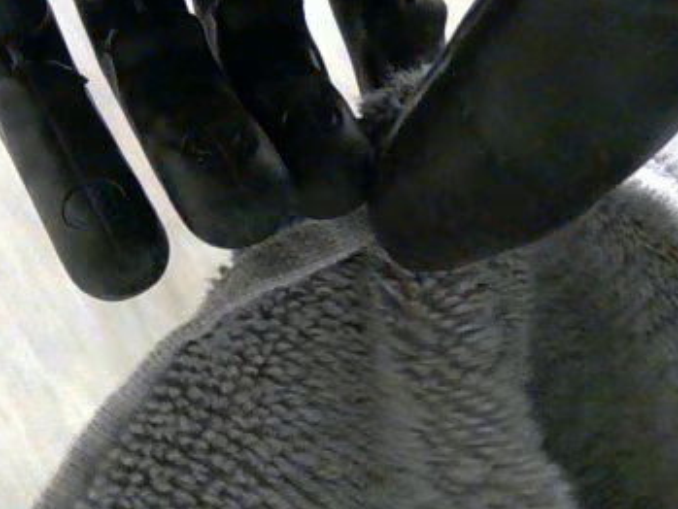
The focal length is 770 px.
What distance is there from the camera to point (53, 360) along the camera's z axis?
60.5 centimetres

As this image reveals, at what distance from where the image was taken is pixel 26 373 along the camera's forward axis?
59.4 centimetres

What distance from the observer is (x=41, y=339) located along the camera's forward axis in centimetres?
60.6

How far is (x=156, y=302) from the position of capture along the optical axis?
25.84 inches

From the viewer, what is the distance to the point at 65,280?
62.6 centimetres

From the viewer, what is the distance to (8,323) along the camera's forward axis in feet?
1.960

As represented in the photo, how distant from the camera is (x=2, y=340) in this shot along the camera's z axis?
593 mm

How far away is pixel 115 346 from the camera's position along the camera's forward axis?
0.630 metres

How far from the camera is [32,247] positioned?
2.036 ft
